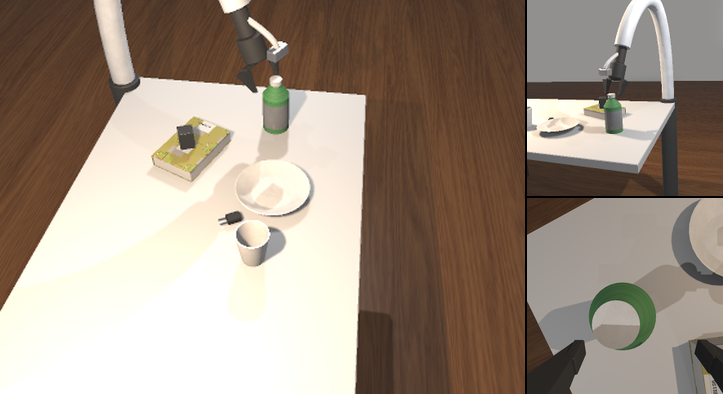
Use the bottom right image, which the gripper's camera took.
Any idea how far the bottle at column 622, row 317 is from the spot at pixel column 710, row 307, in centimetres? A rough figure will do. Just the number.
22
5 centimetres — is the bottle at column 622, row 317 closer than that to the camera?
No
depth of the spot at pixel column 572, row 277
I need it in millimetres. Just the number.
229
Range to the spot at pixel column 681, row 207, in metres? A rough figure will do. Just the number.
0.22
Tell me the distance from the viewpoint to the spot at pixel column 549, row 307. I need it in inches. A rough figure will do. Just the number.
9
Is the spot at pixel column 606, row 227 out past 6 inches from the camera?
Yes
